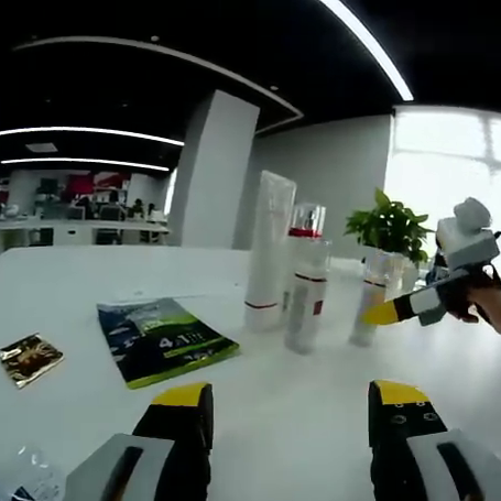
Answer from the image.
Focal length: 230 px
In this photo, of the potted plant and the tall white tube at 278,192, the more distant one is the potted plant.
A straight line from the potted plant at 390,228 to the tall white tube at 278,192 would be 709 millimeters long.
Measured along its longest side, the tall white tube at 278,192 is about 180 millimeters.
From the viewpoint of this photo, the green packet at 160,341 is 200 millimeters away.
